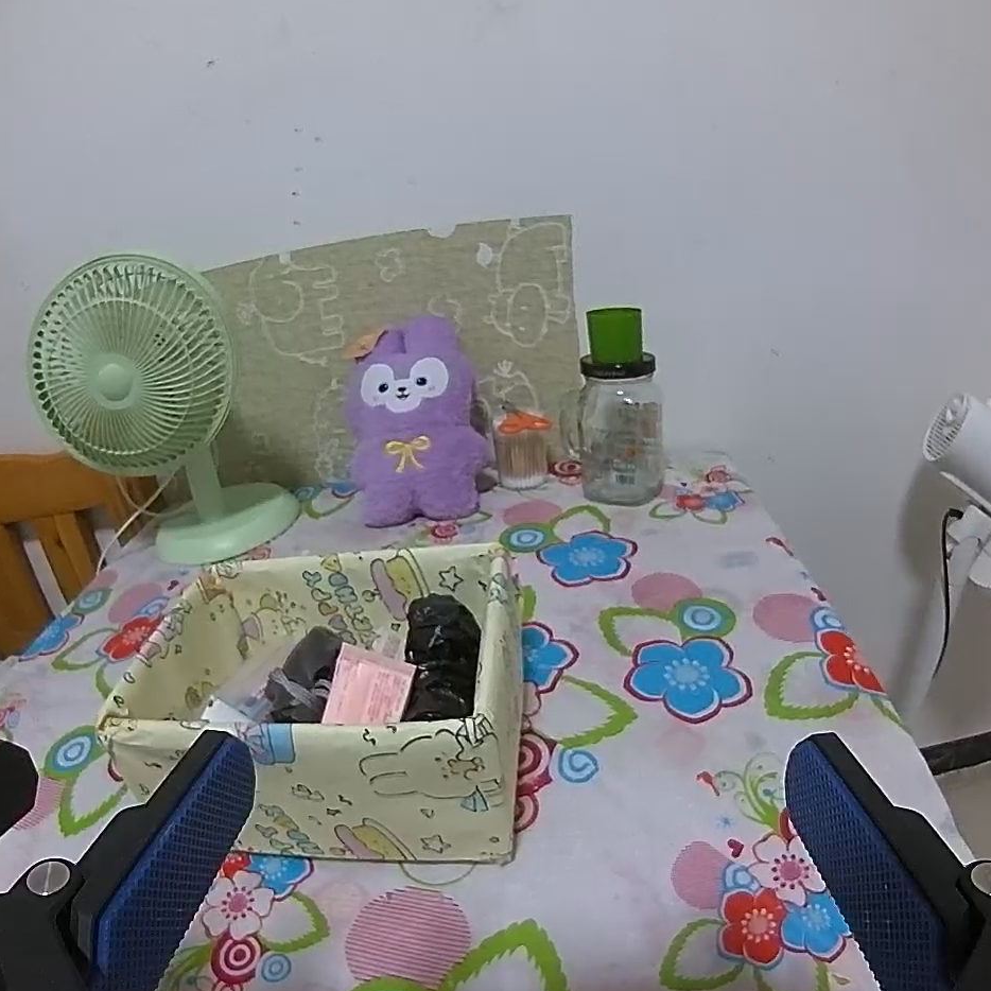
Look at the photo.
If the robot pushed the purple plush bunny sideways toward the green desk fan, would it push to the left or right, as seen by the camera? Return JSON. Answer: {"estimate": "left"}
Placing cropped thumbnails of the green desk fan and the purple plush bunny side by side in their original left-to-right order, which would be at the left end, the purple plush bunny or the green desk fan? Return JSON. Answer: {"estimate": "the green desk fan"}
